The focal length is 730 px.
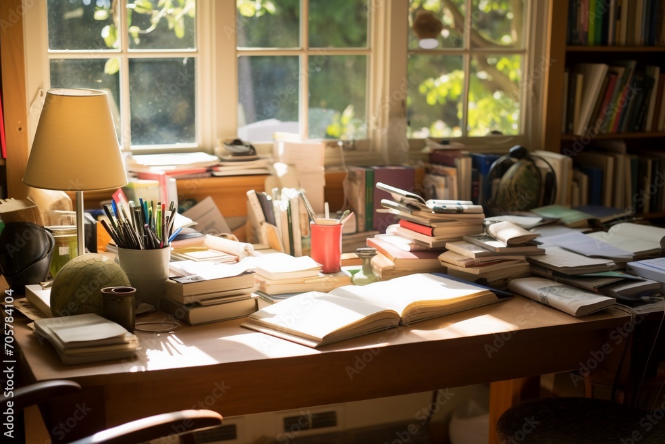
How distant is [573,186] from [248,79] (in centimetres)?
149

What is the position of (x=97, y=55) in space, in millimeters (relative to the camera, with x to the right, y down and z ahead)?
(-843, -599, 2634)

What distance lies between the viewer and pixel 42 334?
5.17 ft

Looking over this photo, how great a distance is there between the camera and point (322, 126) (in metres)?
3.01

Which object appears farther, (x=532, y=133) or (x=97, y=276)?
(x=532, y=133)

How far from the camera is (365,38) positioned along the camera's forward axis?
9.98 feet

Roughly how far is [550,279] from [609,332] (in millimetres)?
223

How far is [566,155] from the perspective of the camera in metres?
3.40

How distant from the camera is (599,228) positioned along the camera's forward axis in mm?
2734

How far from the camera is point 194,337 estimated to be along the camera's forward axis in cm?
168

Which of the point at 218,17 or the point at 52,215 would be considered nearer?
the point at 52,215

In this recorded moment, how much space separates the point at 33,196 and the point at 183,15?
887 millimetres

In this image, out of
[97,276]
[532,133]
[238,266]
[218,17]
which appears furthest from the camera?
[532,133]

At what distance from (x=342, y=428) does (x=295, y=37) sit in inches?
63.5

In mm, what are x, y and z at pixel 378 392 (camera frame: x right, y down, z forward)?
(113, 419, 1800)

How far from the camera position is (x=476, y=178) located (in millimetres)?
3022

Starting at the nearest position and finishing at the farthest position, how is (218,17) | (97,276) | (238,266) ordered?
(97,276), (238,266), (218,17)

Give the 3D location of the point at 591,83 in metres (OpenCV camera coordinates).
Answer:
(1.15, -0.62, 3.26)

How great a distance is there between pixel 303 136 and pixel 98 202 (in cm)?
86

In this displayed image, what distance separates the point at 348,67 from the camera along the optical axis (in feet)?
9.92

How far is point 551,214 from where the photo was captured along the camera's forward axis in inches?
108

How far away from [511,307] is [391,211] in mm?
560

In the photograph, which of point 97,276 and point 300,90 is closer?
point 97,276
